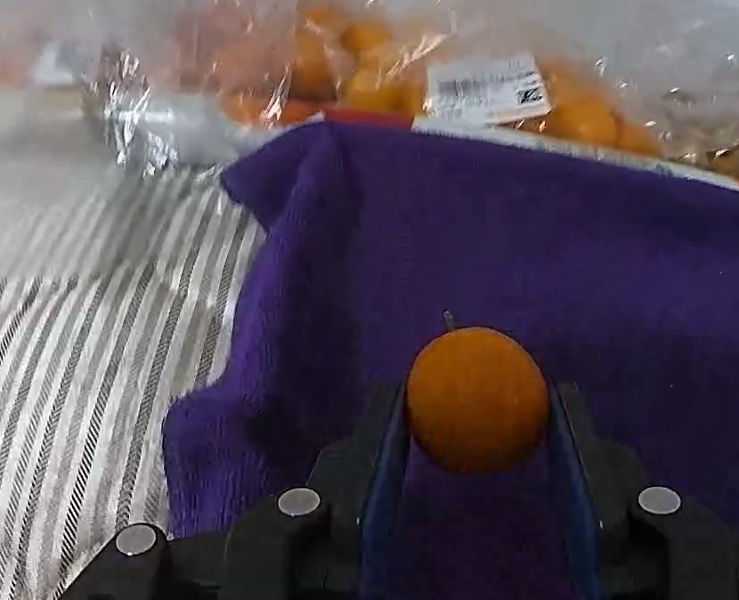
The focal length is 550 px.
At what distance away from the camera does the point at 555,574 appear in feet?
0.424

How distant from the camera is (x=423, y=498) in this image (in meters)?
0.144

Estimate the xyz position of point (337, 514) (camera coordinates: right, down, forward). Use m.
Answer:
(-0.006, 0.033, 0.080)

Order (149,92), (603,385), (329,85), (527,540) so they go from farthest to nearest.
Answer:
(329,85) → (149,92) → (603,385) → (527,540)

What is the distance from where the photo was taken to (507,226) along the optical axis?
20.5cm

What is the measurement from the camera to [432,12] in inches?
9.28

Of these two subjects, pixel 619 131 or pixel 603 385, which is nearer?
pixel 603 385

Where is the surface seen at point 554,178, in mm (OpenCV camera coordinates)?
(72, -48, 202)

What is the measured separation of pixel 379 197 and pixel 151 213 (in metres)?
0.095

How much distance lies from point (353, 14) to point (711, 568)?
263 mm

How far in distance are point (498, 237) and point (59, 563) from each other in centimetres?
18.9

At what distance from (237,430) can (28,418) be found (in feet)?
0.294

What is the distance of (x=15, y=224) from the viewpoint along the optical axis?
202mm

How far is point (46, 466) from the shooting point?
0.466 ft

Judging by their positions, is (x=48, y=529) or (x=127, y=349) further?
(x=127, y=349)

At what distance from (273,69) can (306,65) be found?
19mm

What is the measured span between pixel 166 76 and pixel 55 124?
59 millimetres

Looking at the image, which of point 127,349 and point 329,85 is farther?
point 329,85

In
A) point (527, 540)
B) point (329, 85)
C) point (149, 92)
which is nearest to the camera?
point (527, 540)

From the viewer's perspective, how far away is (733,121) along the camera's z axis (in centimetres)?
24.4

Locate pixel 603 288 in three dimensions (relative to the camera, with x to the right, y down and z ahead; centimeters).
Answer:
(9.0, -0.4, 19.9)

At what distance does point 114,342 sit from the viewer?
0.567ft

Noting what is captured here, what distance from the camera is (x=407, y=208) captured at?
200 mm
